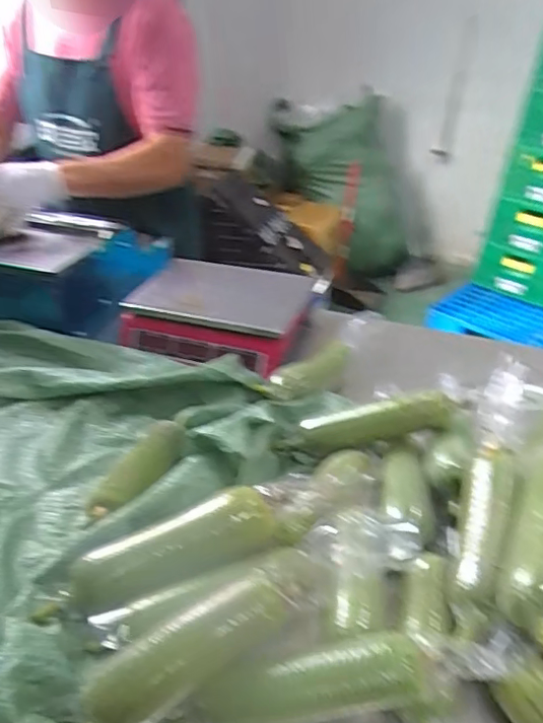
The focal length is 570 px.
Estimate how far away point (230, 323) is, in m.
1.019
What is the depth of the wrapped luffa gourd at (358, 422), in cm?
78.5
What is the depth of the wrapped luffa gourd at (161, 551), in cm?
62.7
